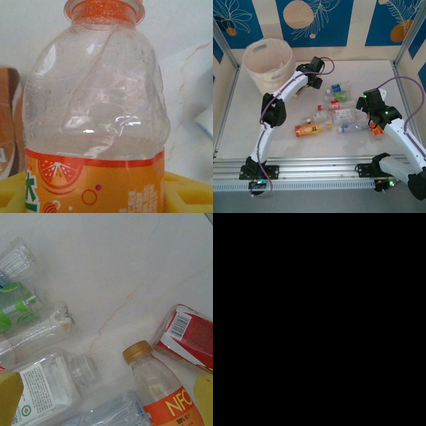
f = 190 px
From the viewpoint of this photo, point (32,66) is 7.6 inches away.
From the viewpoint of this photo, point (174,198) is 2.5 inches away.
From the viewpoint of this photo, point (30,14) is 7.7 inches away.
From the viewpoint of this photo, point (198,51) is 7.2 inches away.
